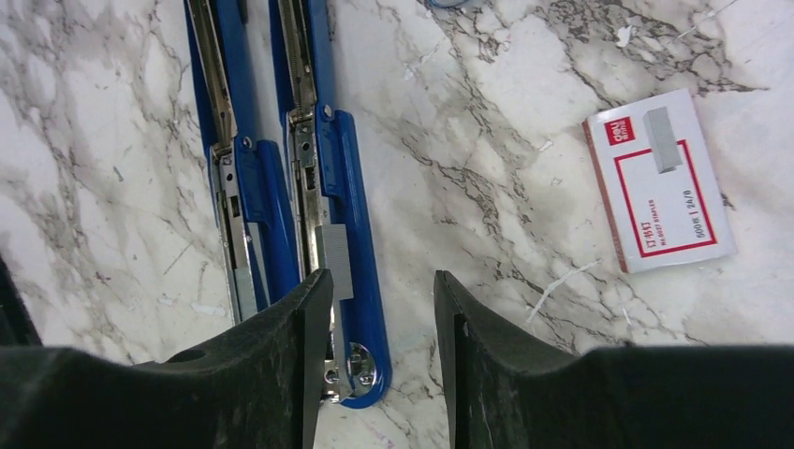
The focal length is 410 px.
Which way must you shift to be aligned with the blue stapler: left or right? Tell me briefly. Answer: The blue stapler lies to the gripper's left.
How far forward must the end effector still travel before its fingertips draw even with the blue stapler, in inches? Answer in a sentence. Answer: Counting only the direction the gripper points, the blue stapler is ahead of the jaw tips by 2.6 inches.
